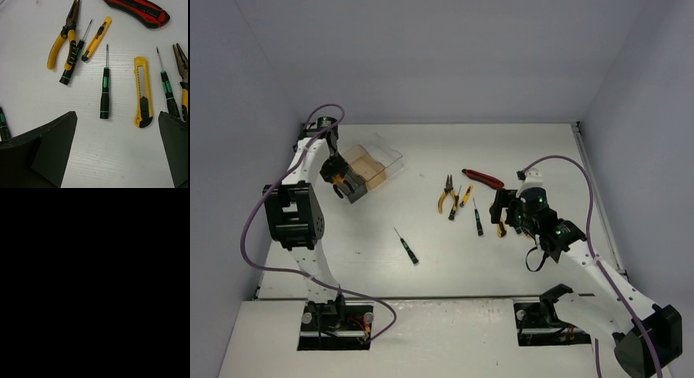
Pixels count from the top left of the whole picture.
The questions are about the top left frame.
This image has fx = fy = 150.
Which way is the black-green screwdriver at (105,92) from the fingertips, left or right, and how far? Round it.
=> 2 centimeters left
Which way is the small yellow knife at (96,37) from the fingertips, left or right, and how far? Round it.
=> 4 centimeters left
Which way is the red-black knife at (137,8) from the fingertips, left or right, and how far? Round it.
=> 4 centimeters right
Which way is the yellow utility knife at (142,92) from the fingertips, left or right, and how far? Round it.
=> 5 centimeters right
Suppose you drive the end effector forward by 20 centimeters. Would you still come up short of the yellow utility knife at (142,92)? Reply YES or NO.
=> NO
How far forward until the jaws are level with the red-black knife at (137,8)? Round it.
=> 22 centimeters
